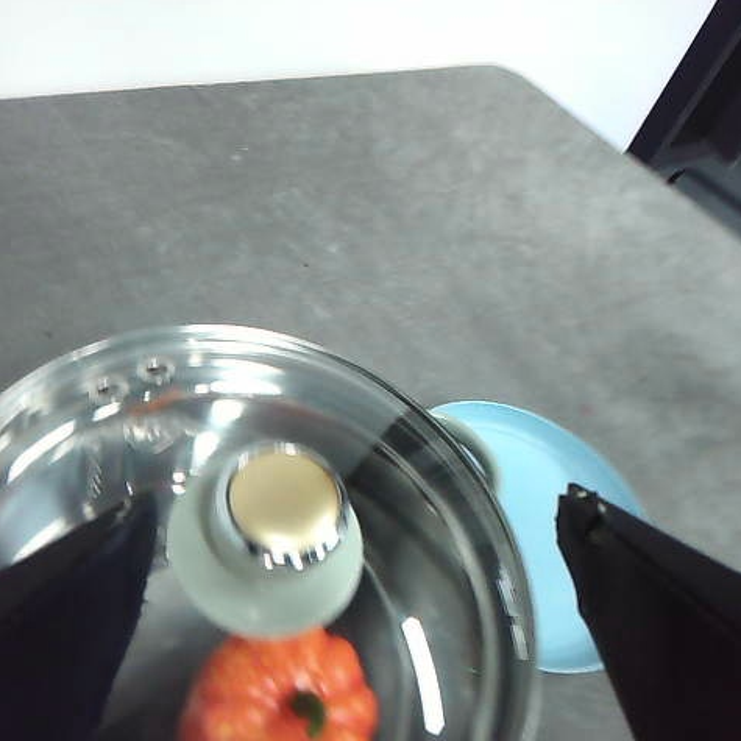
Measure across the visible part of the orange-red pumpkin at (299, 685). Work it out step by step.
Physical size ≈ 7.4 cm
Edge pixels: (194, 685), (368, 685)
Size in pixels = 368 - 194 = 174 px
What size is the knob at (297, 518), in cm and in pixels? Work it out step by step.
Physical size ≈ 4.2 cm
Edge pixels: (251, 459), (326, 555)
Size in pixels = √((326 - 251)² + (555 - 459)²) = 122 px
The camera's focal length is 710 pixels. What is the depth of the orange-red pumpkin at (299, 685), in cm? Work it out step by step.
Distance = focal length · physical size / size in pixels = 710 · 7.4 / 174 = 30.2 cm
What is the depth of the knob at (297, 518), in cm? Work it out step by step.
Distance = focal length · physical size / size in pixels = 710 · 4.2 / 122 = 24.4 cm
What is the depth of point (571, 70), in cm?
127.4
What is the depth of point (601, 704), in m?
0.44
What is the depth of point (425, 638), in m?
0.34
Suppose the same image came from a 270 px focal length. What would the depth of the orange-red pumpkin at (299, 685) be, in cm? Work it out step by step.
Distance = focal length · physical size / size in pixels = 270 · 7.4 / 174 = 11.5 cm
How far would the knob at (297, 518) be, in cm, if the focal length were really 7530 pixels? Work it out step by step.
Distance = focal length · physical size / size in pixels = 7530 · 4.2 / 122 = 259.2 cm
